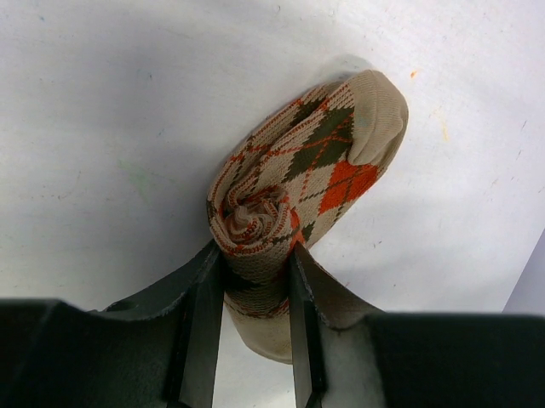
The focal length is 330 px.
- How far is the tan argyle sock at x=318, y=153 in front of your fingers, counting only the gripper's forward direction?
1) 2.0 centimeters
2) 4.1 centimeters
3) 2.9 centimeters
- 2) 4.1 centimeters
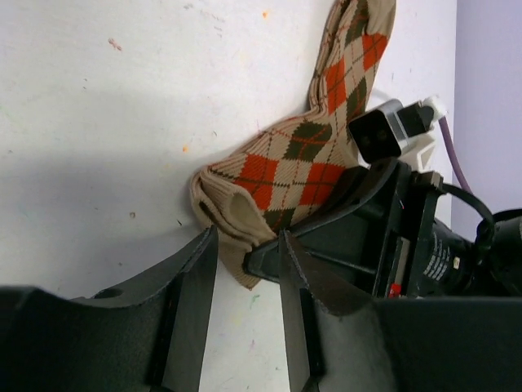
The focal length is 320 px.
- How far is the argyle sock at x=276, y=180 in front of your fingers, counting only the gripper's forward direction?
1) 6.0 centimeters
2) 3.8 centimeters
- 1) 6.0 centimeters
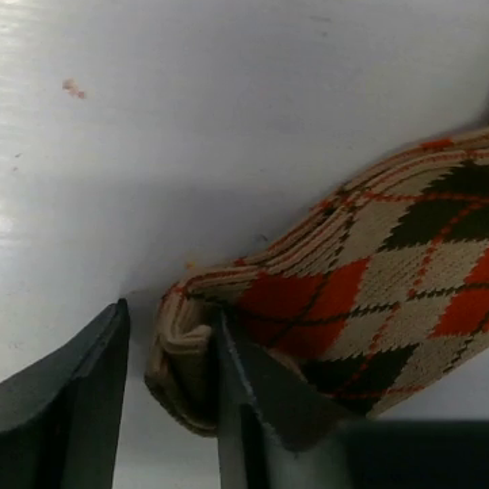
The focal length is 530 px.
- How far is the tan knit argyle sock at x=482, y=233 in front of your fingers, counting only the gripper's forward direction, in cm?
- 1.9 centimeters
